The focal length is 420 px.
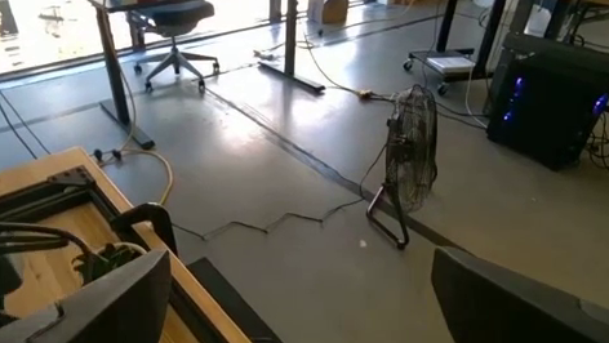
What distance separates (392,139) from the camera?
1.79 meters

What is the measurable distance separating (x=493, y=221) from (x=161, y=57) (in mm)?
2815

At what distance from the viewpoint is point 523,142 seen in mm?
2602

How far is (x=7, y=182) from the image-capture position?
26.10 inches

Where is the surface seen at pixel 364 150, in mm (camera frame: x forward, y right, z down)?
(2544, 351, -124)

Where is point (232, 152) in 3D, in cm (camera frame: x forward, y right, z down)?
(243.9, -42.3, -10.8)

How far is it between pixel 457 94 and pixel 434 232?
1688mm

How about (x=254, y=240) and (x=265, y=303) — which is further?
(x=254, y=240)

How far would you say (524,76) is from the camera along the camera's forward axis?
254.9cm

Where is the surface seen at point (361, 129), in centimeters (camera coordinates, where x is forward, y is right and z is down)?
(276.5, 36.5, -26.8)

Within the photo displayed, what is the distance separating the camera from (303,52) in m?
3.97

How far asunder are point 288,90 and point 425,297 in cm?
203.4

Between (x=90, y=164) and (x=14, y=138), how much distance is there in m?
2.25

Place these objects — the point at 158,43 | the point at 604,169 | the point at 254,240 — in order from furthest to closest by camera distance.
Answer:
the point at 158,43, the point at 604,169, the point at 254,240

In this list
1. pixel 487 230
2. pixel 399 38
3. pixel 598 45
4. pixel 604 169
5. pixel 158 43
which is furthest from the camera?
pixel 399 38

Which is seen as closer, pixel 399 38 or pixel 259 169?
pixel 259 169

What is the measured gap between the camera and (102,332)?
0.07 m

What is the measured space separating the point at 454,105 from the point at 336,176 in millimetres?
1341

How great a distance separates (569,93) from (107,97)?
2930 mm

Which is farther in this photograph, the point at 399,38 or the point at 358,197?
the point at 399,38

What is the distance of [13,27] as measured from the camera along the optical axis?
3162mm

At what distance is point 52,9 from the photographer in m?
3.24

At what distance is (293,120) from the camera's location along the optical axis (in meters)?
2.83
